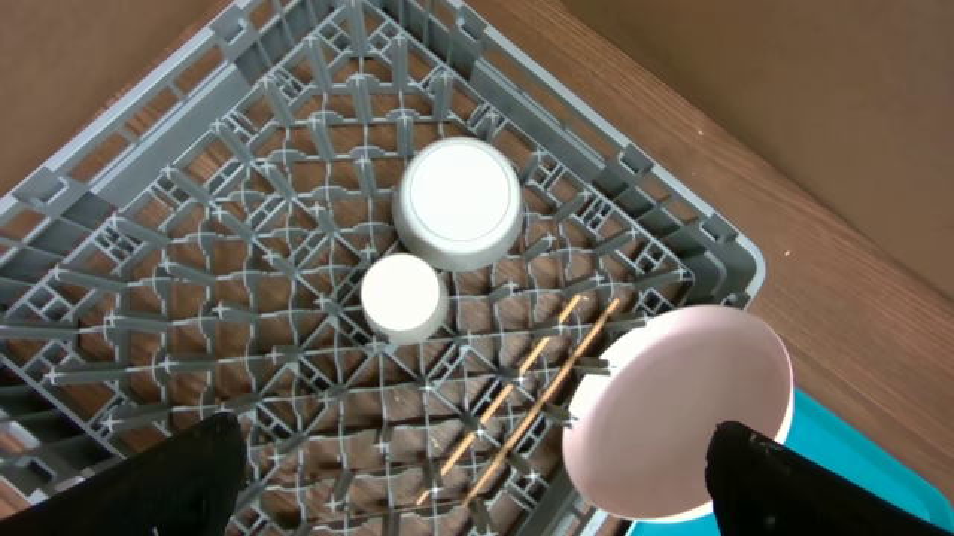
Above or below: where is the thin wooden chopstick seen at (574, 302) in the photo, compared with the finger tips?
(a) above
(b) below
a
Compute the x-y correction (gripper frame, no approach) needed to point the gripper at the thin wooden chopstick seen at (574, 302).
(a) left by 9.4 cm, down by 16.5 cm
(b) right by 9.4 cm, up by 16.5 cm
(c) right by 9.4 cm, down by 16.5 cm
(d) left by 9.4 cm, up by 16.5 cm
c
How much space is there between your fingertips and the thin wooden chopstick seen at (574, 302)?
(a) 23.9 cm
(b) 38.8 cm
b
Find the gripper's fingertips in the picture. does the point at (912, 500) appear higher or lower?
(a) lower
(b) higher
a
